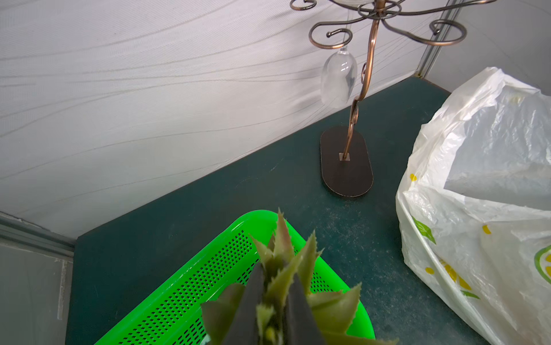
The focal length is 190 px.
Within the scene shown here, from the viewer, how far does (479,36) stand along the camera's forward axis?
53.8 cm

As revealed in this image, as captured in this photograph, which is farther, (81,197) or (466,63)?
(466,63)

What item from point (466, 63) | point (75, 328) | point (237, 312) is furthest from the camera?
point (466, 63)

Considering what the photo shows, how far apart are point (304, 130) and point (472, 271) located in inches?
17.25

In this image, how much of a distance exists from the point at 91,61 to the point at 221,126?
0.23 metres

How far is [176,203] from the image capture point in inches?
19.36

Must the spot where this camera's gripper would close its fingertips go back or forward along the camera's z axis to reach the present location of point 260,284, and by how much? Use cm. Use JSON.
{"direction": "back", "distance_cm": 1.7}

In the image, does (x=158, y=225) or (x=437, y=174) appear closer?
(x=437, y=174)

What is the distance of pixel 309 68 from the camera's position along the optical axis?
1.551ft

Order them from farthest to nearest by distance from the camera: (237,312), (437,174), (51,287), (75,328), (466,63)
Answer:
(466,63)
(51,287)
(75,328)
(437,174)
(237,312)

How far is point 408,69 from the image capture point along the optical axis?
2.188 ft

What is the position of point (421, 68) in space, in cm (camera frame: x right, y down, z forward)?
(52.6, -32.2, 68.0)

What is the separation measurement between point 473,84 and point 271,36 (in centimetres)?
31.8

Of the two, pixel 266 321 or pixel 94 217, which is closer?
pixel 266 321

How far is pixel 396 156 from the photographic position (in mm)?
499

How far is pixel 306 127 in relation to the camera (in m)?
0.60

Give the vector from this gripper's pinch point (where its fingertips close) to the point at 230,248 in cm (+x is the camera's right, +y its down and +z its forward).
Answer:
(-7.4, 8.6, 24.7)

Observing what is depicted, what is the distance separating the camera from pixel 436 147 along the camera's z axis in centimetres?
26.0

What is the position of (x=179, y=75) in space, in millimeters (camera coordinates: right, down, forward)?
(-161, -147, 334)

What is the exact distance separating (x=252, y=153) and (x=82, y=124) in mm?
353

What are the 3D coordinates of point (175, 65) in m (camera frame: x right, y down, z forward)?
(-0.161, -0.157, 0.322)

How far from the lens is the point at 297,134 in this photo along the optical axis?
58.4 cm

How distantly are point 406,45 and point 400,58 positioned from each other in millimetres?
34

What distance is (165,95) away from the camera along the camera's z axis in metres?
0.34

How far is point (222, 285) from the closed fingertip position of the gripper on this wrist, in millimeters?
320

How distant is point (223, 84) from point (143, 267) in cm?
40.0

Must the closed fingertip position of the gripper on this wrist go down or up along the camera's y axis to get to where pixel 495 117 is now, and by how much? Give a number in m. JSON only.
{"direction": "up", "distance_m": 0.107}
